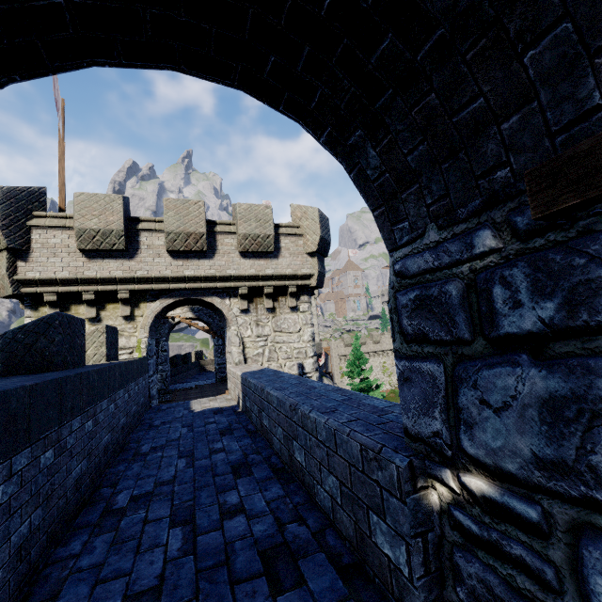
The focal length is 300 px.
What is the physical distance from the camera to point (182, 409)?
925 cm

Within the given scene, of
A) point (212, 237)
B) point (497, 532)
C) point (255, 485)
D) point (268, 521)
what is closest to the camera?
point (497, 532)

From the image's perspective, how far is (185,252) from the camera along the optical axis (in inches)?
425

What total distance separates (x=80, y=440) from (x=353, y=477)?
3.61 meters

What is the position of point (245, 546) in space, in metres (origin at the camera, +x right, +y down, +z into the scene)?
(-0.52, 2.28, 2.80)

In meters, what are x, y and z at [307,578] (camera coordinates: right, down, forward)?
(0.05, 2.19, 2.37)

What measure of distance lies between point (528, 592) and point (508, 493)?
1.39 feet

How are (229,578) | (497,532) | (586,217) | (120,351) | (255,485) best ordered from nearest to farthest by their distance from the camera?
(586,217) → (497,532) → (229,578) → (255,485) → (120,351)

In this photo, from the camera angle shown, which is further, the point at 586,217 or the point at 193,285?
the point at 193,285

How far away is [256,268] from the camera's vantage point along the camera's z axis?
11633 mm

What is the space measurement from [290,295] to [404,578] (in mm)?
10618

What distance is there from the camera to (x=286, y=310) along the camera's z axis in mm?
12305

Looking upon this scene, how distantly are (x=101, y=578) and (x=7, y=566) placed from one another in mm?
690

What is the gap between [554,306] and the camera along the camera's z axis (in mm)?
1238

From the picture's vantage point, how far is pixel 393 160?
1.90m

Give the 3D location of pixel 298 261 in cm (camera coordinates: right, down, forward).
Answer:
(-10, -159, 1227)

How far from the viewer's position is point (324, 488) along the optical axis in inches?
122

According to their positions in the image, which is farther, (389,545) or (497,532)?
(389,545)

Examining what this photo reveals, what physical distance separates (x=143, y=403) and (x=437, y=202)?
9.72m

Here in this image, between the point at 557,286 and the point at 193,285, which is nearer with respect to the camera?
the point at 557,286

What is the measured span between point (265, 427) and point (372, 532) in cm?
357

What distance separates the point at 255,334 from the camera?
1174 centimetres

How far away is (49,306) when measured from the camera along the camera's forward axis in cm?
952
